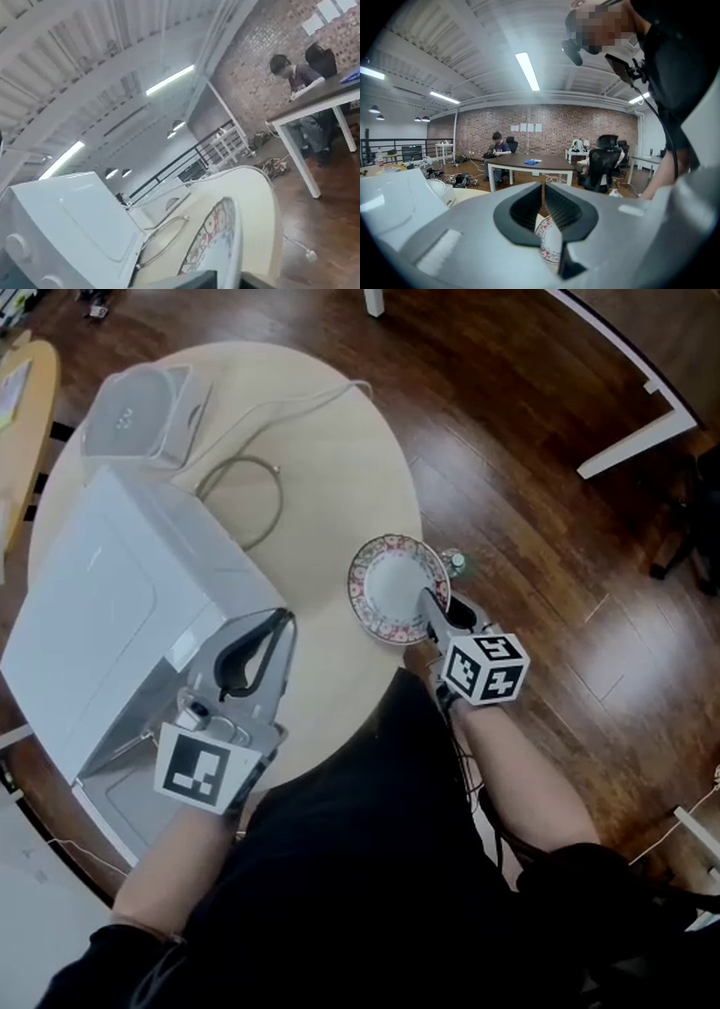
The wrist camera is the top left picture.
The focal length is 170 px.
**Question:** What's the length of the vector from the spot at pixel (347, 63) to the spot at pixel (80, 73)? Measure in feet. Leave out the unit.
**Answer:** 12.4

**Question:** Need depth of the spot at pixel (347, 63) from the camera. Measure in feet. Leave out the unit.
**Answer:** 5.3

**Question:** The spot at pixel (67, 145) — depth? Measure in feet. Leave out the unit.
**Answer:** 13.8

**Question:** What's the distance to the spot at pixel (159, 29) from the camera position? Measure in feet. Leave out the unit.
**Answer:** 9.7

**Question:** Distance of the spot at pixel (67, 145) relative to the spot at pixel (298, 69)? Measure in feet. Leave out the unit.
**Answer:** 15.6

